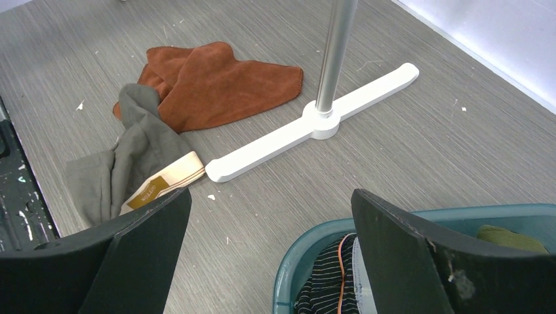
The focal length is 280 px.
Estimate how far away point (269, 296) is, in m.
0.34
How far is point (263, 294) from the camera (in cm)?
34.5
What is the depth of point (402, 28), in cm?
53.9
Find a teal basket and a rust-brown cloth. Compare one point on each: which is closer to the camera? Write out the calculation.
Teal basket: at (530, 219), depth ≈ 30.2 cm
Rust-brown cloth: at (215, 88), depth ≈ 43.0 cm
Compare the depths: 30.2 < 43.0
Closer to the camera: teal basket
